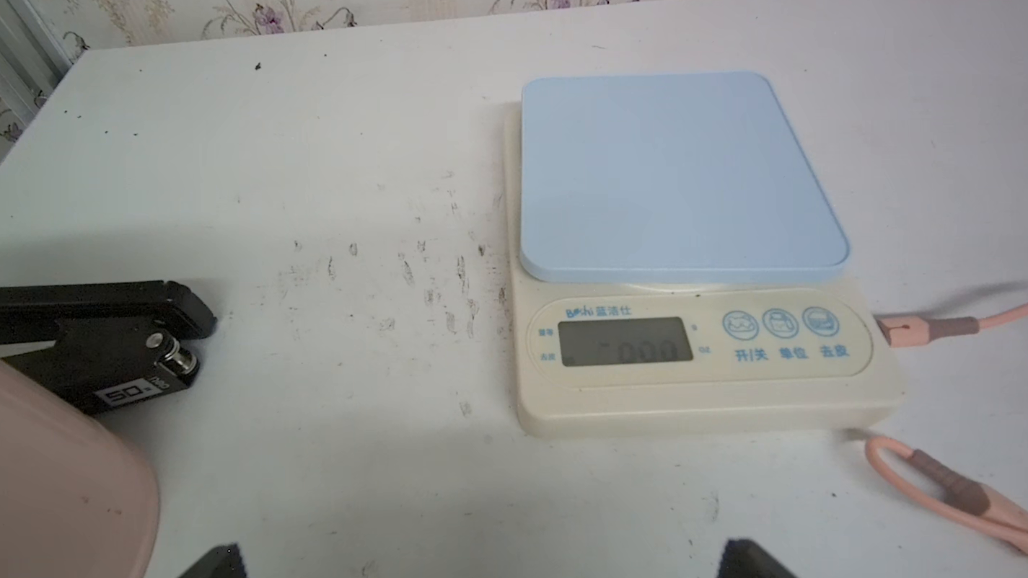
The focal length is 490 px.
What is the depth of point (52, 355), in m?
0.18
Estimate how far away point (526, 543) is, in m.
0.16
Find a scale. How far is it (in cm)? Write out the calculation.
Location: (692, 318)
Edges: (517, 261), (848, 246)
Apparent size = sqrt((848 - 517)^2 + (261 - 246)^2) = 331 px
Real size ≈ 12.4 cm
Depth = focal length * real size / apparent size = 490 * 12.4 / 331 = 18.4 cm
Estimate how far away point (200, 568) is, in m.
0.08
